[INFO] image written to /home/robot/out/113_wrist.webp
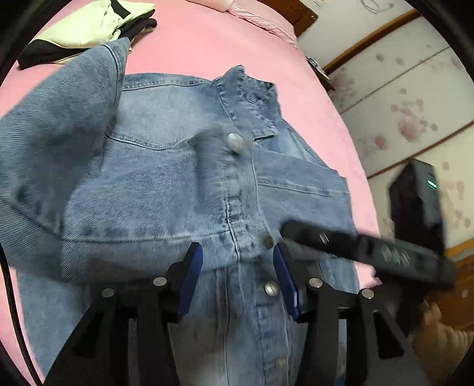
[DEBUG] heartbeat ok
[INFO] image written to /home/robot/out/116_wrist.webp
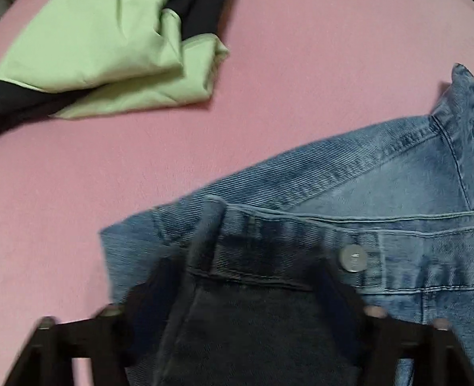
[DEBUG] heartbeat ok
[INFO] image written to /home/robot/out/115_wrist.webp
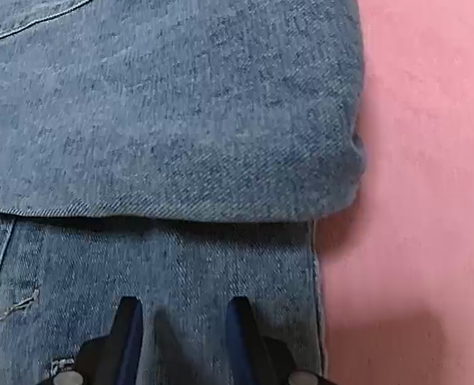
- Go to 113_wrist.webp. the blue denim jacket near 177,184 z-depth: 0.175 meters
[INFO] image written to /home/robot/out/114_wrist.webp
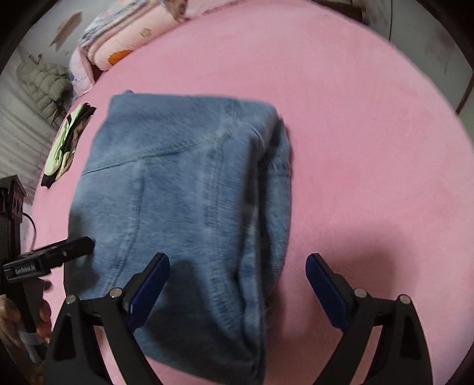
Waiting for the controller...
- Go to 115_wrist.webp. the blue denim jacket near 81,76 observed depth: 0.159 meters
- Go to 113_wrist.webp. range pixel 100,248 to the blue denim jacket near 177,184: 0.097 meters
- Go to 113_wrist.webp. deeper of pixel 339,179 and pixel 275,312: Pixel 339,179
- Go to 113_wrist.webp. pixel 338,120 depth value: 0.740 meters
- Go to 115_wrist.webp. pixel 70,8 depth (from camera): 0.179 meters
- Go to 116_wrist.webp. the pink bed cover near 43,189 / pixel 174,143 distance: 0.119 meters
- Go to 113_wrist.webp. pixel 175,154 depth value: 0.191 meters
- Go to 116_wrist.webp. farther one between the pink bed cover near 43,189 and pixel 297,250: The pink bed cover near 43,189
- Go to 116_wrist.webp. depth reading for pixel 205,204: 0.140 meters
